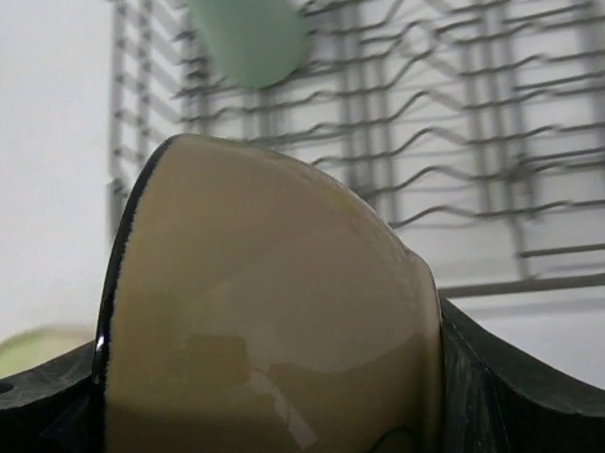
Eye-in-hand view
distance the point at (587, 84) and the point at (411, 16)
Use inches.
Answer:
About 5.9 inches.
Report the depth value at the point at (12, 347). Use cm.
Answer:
About 48.0 centimeters.
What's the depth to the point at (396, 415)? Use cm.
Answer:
About 9.6 centimeters.
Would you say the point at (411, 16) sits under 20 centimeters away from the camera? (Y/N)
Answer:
N.
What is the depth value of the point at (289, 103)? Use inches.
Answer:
About 17.7 inches.
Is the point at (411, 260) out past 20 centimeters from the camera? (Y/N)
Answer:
N.
